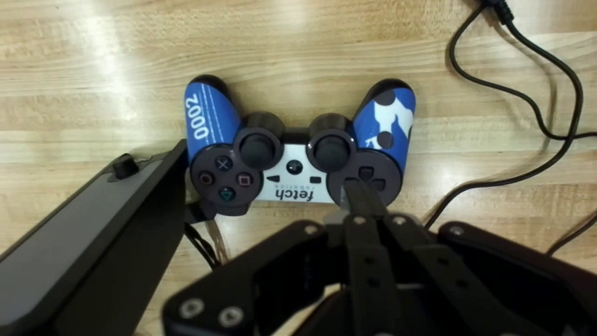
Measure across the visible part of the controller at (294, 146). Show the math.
Real size: about 13.9 cm
Edge pixels: (187, 144), (407, 149)
Apparent size = sqrt((407 - 187)^2 + (149 - 144)^2) = 220 px
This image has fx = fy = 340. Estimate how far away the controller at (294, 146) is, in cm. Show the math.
Depth = focal length * real size / apparent size = 340 * 13.9 / 220 = 21.5 cm
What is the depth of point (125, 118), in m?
0.259
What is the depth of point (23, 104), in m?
0.260
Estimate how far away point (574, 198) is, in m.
0.257
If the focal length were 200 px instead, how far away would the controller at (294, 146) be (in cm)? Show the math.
Depth = focal length * real size / apparent size = 200 * 13.9 / 220 = 12.6 cm
